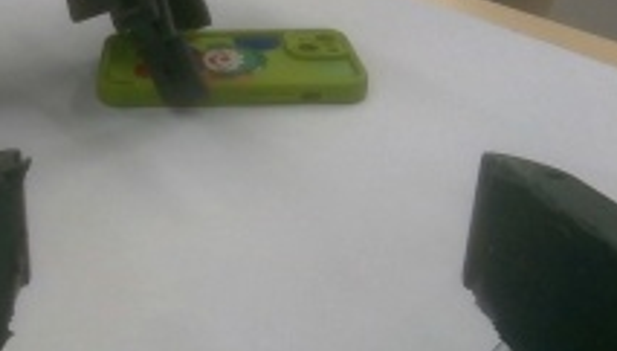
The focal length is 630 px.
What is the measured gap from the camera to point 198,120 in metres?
0.333

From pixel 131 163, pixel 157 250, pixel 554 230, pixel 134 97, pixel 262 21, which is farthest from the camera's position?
pixel 262 21

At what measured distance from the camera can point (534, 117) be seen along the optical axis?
37.4 cm

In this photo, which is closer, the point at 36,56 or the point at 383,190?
the point at 383,190

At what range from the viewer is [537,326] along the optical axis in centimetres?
9.1

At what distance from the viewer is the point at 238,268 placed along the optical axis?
0.248 m

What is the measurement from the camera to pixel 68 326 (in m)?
0.212

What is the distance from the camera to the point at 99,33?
405mm

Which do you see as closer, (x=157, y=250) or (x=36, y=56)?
(x=157, y=250)

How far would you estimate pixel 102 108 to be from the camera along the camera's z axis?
1.084ft

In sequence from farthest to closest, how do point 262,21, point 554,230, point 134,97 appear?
point 262,21, point 134,97, point 554,230

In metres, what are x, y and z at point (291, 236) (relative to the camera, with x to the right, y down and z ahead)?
(-0.008, 0.025, 0.267)

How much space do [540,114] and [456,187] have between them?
0.321 feet

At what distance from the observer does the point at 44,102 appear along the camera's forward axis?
329 mm

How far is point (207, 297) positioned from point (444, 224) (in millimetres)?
111

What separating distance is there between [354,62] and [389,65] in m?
0.042

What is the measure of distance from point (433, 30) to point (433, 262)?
24.4 cm

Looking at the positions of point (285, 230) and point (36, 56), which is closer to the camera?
point (285, 230)

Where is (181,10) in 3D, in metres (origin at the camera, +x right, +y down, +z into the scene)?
(-0.076, -0.098, 0.365)

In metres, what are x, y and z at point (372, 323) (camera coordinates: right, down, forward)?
(0.021, 0.052, 0.235)

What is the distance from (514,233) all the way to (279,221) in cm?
18.4

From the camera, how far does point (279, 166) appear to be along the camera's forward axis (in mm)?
307

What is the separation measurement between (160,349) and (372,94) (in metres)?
0.215
